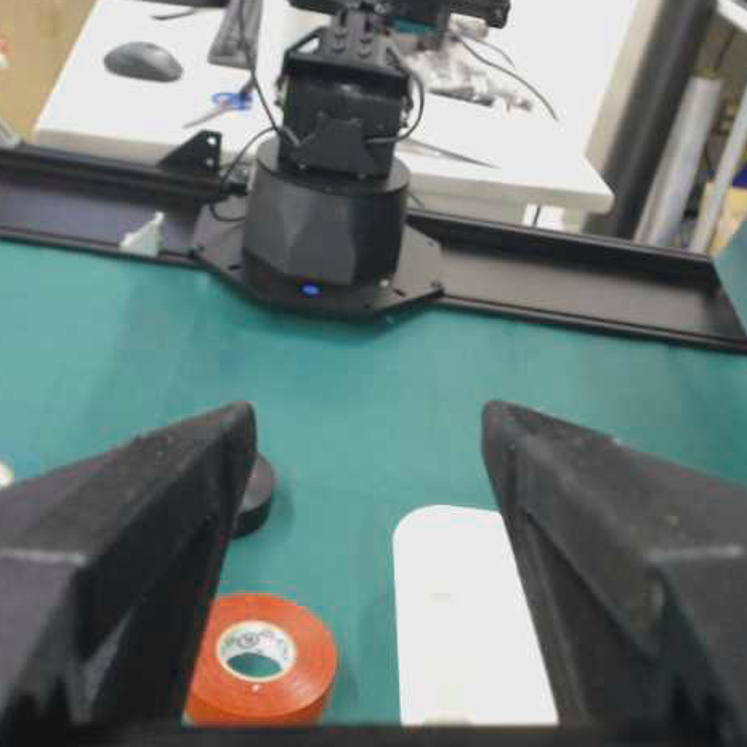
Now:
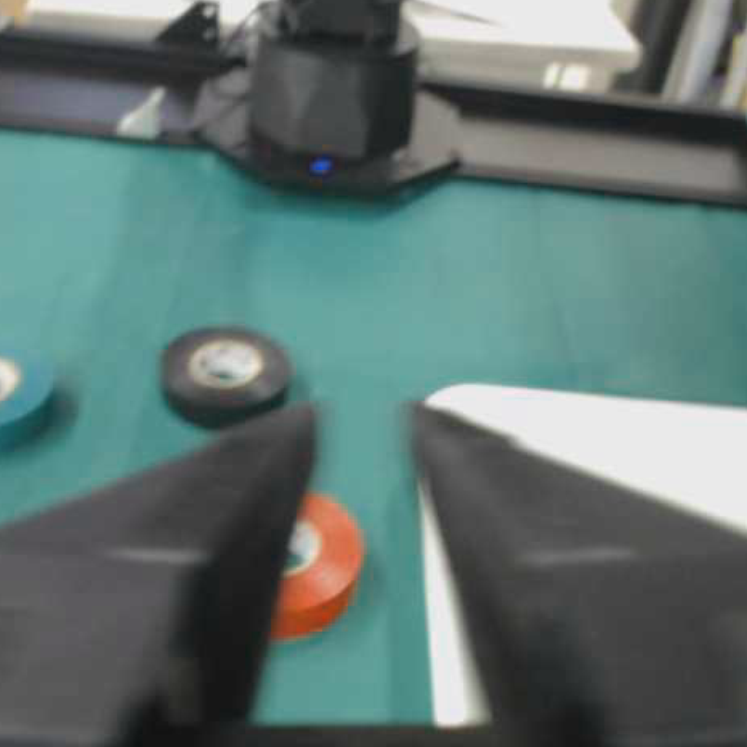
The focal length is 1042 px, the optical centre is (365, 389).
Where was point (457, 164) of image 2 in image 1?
[439, 294]
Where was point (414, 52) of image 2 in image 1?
[403, 188]
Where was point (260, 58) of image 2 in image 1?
[257, 187]
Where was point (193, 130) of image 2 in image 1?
[191, 250]
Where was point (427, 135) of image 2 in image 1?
[411, 265]
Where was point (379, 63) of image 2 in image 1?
[370, 197]
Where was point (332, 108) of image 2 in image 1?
[324, 237]
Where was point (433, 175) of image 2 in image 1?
[416, 303]
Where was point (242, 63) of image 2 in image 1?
[241, 190]
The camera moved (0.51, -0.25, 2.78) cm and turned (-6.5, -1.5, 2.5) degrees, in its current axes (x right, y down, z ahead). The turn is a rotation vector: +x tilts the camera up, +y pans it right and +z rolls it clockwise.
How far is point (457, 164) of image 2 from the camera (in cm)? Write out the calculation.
Same point in image 1: (439, 294)
Lens distortion: small
Without the rotation = (439, 294) rotated by (6.5, 1.5, -2.5) degrees = (461, 169)
Shift in y = 169 - 164 = 5 px, too small to triangulate
Estimated depth ~ 80.5 cm
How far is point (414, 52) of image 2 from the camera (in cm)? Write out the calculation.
Same point in image 1: (403, 188)
Lens distortion: small
Without the rotation = (403, 188) rotated by (6.5, 1.5, -2.5) degrees = (420, 60)
Shift in y = 60 - 52 = 8 px, too small to triangulate
Estimated depth ~ 74.0 cm
